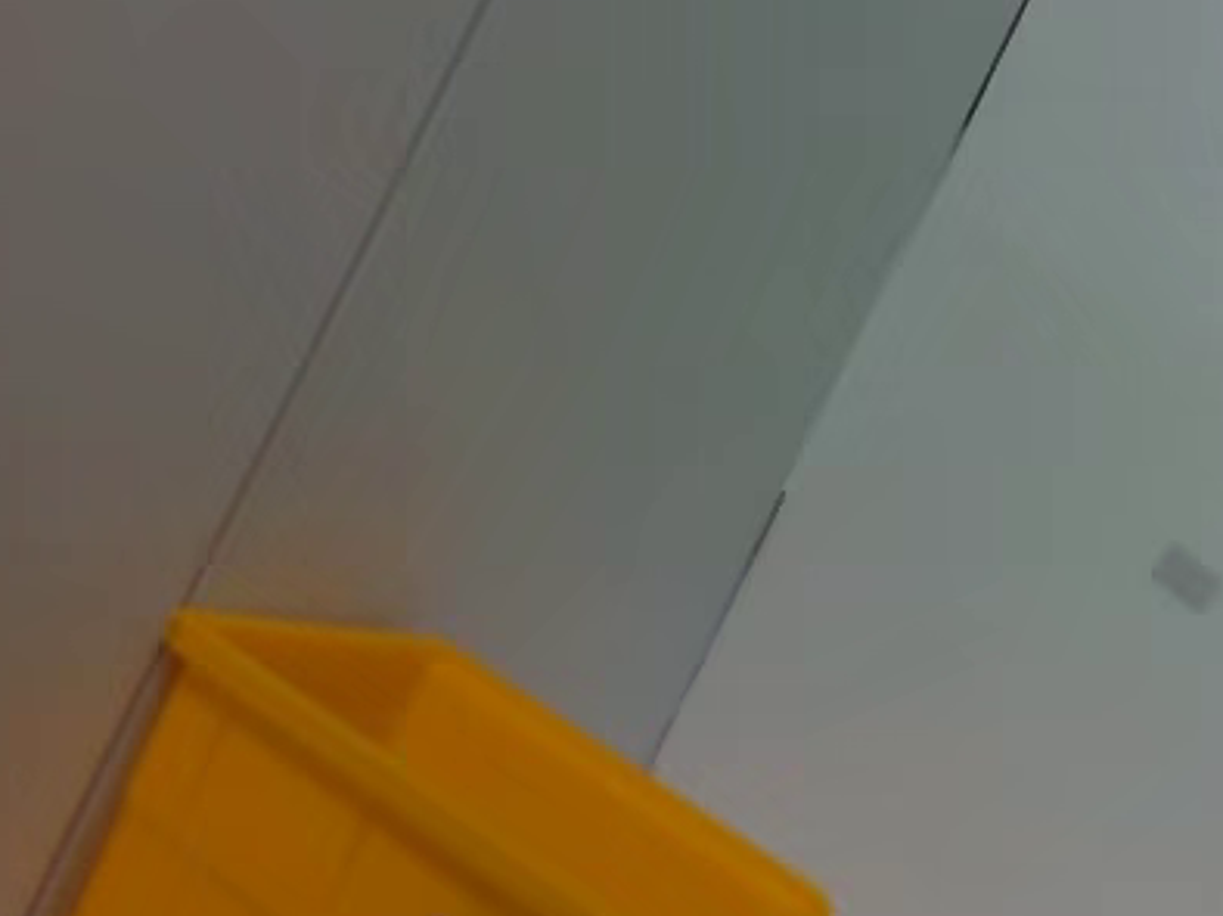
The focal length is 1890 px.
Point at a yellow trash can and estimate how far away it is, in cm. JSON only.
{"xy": [339, 790], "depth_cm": 54.8}
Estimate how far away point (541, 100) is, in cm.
62.4
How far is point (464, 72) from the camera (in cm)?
58.5
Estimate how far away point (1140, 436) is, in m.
0.901
